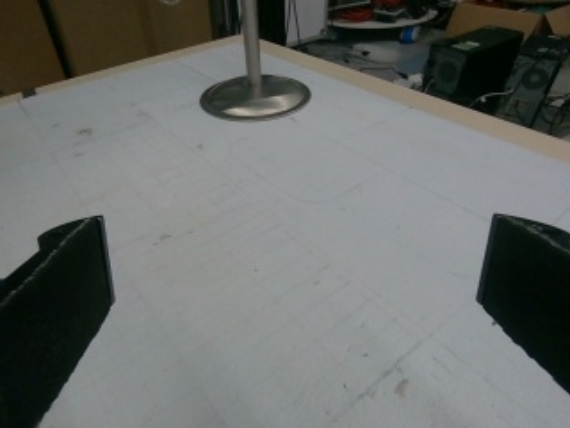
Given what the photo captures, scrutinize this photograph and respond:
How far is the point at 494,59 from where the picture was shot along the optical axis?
1.652m

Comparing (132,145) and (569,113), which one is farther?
(569,113)

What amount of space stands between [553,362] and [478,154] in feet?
1.164

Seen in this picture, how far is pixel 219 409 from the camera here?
0.201 meters

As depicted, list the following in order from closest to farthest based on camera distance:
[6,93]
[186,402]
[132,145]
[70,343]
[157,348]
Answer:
1. [70,343]
2. [186,402]
3. [157,348]
4. [132,145]
5. [6,93]

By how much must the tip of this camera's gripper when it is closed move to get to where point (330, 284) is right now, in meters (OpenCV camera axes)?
(0.031, 0.039, 0.153)

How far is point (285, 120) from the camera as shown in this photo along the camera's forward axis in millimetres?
459

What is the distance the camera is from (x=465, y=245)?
294mm

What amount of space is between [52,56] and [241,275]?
200.1 centimetres

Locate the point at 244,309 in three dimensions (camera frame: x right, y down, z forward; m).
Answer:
(-0.027, 0.062, 0.250)

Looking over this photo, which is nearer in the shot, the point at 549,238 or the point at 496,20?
the point at 549,238

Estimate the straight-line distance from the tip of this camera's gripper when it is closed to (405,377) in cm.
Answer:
14.6

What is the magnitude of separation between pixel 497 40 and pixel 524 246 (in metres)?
1.900

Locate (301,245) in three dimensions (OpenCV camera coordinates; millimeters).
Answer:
(12, 24, 296)

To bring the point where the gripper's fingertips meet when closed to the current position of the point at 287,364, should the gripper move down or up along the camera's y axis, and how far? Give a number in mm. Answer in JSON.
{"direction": "down", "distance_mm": 77}

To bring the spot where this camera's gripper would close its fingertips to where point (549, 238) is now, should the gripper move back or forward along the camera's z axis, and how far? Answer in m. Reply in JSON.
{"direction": "back", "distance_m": 0.037}

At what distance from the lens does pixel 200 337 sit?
0.768ft

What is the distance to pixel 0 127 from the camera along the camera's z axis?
46.6 centimetres

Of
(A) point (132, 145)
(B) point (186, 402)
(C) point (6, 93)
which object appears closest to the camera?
(B) point (186, 402)

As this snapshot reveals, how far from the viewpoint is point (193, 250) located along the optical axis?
29.2cm

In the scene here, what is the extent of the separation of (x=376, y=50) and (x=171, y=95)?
8.098 feet

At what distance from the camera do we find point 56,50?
5.770 feet

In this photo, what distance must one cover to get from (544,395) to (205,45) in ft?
2.475

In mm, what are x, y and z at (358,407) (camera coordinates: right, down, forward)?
(38, 100, 202)

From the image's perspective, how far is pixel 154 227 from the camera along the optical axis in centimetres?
31.4

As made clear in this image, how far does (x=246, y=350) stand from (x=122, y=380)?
0.240ft
